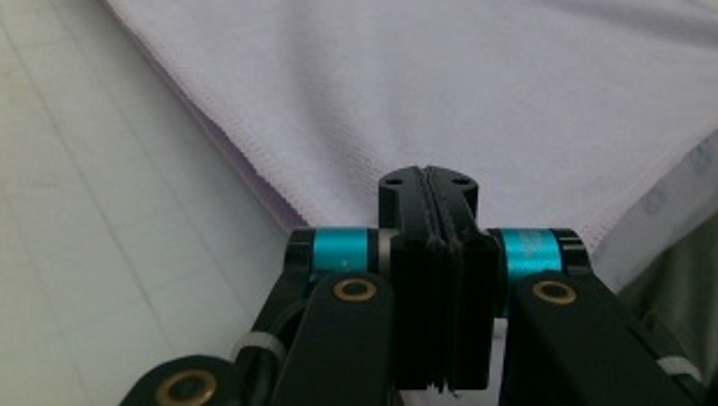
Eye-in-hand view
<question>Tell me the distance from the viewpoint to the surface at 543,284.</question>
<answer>7.3 cm</answer>
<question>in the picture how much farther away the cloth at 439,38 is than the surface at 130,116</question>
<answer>4.7 cm</answer>
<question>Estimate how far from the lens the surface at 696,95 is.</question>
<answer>23.1 cm</answer>
